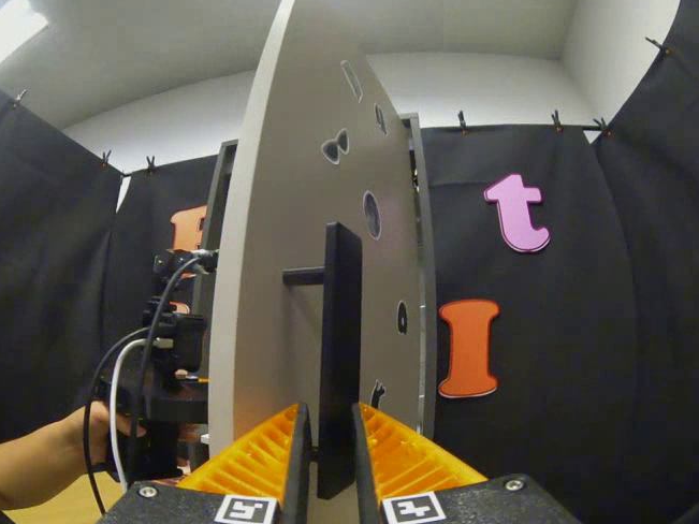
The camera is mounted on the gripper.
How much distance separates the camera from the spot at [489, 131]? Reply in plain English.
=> 1119 millimetres or so.
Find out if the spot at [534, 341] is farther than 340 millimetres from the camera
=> yes
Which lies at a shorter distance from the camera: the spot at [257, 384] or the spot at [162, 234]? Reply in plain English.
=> The spot at [257, 384], by the look of it.
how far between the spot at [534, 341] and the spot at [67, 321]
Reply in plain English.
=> Best guess: 1358 millimetres.
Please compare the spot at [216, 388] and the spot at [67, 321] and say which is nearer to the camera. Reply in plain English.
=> The closer one is the spot at [216, 388].
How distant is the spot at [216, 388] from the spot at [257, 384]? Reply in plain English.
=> Best guess: 20 millimetres.
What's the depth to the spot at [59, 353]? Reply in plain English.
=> The depth is 719 millimetres.
